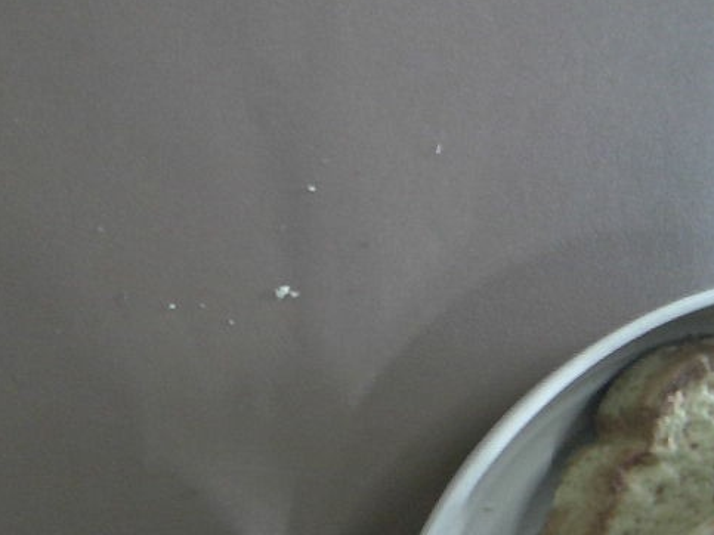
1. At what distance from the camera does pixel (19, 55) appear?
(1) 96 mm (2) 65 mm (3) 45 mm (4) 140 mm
(4) 140 mm
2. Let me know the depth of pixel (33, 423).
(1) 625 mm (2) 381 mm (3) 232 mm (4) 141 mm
(4) 141 mm
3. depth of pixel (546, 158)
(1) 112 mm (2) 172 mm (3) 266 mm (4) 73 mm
(2) 172 mm
